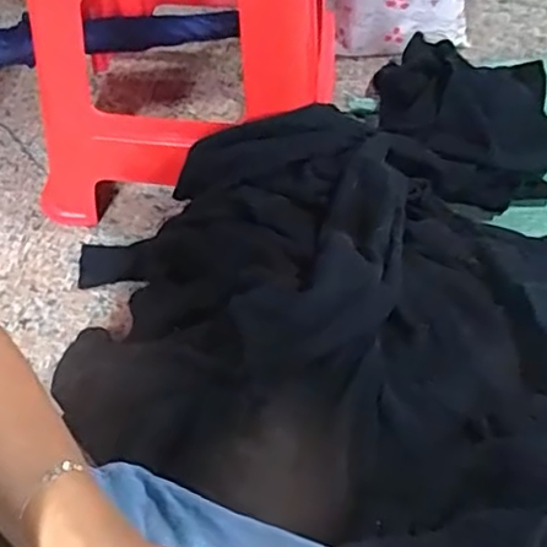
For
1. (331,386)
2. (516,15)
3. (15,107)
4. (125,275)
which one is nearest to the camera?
(331,386)

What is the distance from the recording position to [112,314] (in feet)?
3.031

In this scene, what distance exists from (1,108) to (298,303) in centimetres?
72.7

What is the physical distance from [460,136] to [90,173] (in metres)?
0.516

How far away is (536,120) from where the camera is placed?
104.3 cm

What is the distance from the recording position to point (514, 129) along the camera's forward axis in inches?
40.14

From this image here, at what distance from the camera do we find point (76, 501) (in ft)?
0.988

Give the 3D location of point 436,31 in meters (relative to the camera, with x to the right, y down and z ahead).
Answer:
(0.271, -0.404, 1.159)

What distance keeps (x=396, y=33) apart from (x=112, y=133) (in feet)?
1.845

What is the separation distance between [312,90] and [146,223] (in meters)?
0.316

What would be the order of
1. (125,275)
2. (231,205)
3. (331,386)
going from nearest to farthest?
(331,386)
(231,205)
(125,275)

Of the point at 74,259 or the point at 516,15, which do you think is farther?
the point at 516,15

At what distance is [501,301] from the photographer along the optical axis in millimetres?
714

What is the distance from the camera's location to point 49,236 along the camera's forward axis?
3.241 ft

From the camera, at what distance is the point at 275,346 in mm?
644

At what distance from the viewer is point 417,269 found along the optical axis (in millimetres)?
764

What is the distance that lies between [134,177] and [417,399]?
0.471m

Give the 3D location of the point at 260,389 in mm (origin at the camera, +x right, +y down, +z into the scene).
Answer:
(-12, 102, 640)

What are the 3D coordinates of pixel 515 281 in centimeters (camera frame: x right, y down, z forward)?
(23.5, 0.6, 70.9)

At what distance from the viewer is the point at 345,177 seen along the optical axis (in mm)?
838

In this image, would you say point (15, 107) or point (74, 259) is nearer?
point (74, 259)

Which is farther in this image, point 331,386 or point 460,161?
point 460,161

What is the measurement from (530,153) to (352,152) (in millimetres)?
313
